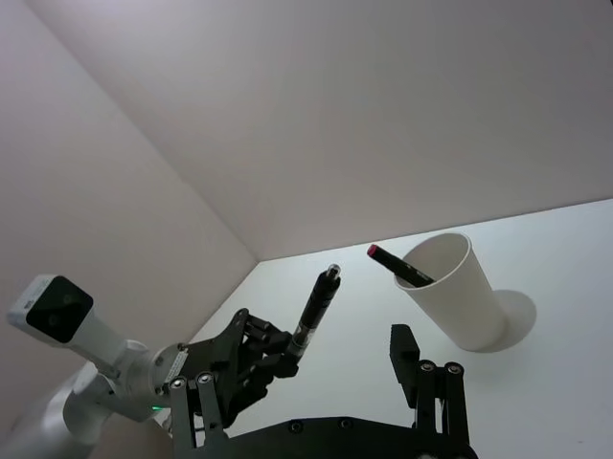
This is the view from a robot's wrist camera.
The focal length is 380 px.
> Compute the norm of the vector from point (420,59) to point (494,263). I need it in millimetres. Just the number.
284
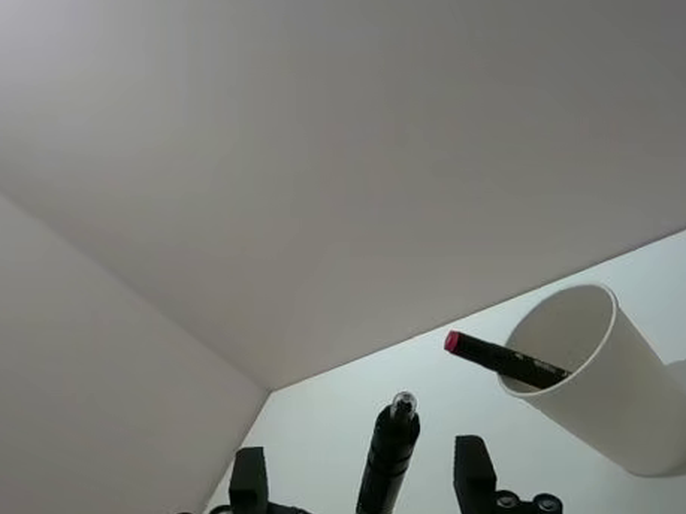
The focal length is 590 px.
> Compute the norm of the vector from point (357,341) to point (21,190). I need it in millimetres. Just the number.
557
